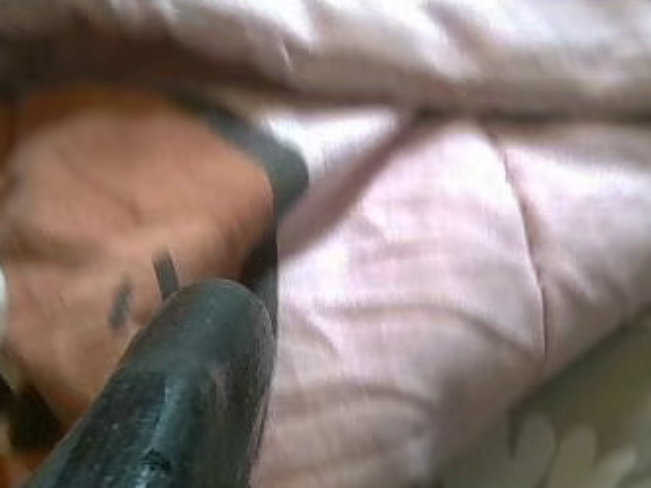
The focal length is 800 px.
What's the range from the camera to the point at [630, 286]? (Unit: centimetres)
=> 19.7 cm.
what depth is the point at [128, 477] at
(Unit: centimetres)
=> 6.1 cm.
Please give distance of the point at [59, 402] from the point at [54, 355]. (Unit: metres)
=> 0.011 m.
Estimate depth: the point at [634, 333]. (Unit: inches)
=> 8.3 in.
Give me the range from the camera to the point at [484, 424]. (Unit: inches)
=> 7.3 in.
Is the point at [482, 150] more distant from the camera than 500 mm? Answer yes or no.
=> No.
